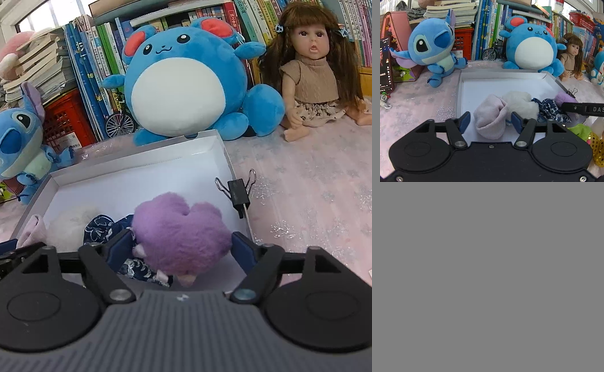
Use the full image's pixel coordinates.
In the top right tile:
Q: Depth comparison between pixel (483, 108) and pixel (579, 95): which is farther?
a: pixel (579, 95)
b: pixel (483, 108)
A: a: pixel (579, 95)
Q: Which has the lower depth value, pixel (527, 42) or pixel (467, 46)?
a: pixel (467, 46)
b: pixel (527, 42)
A: b: pixel (527, 42)
Q: Which is more close to camera, pixel (538, 125) or pixel (405, 71)?
a: pixel (538, 125)
b: pixel (405, 71)
A: a: pixel (538, 125)
Q: From the camera, how far is the toy bicycle at (492, 52)?
a: 20.7 cm
b: 41.7 cm
A: b: 41.7 cm
Q: What depth would a depth sensor at the camera report for pixel (425, 13)?
a: 4.2 cm
b: 25.2 cm
c: 7.6 cm
d: 13.8 cm
A: b: 25.2 cm
Q: Based on this photo, what's the distance between the toy bicycle at (492, 52) and pixel (579, 95)?
a: 20.4 cm
b: 40.0 cm
c: 78.6 cm
A: b: 40.0 cm
